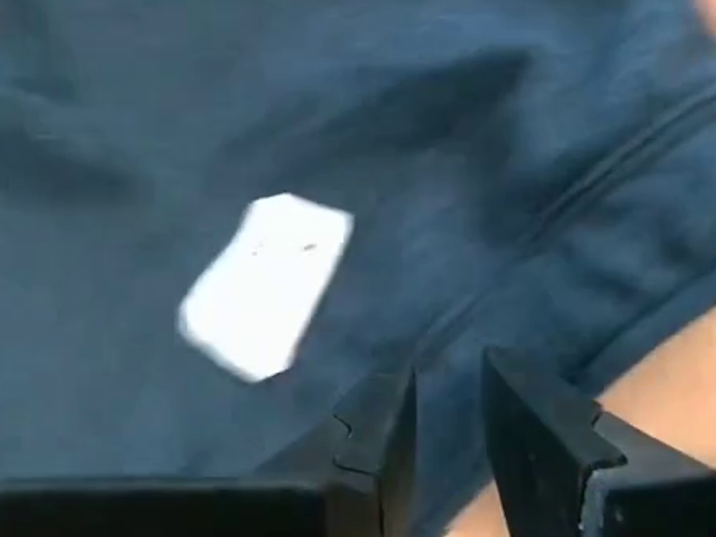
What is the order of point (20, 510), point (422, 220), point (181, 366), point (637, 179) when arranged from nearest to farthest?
point (20, 510) → point (637, 179) → point (422, 220) → point (181, 366)

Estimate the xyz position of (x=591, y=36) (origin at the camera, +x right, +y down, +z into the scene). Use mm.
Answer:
(57, -57, 126)

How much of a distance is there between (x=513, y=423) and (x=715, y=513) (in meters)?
0.046

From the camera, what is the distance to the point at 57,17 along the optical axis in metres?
0.217

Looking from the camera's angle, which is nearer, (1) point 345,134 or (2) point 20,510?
(2) point 20,510

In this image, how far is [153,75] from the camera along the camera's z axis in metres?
0.196

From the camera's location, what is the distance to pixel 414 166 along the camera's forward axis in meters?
0.148

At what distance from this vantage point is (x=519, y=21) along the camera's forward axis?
13.4 cm

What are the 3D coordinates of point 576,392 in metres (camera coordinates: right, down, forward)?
(0.033, 0.019, 0.078)

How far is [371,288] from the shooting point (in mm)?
152

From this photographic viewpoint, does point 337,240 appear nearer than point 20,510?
No

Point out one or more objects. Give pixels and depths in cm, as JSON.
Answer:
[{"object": "label", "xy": [266, 283], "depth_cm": 17.2}]

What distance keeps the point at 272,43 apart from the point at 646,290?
132mm

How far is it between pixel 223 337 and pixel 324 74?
9.0 centimetres

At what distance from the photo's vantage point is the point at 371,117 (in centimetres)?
15.2

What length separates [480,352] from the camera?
5.34 inches

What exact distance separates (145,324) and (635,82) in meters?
0.175

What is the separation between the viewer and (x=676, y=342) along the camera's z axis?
0.120 m
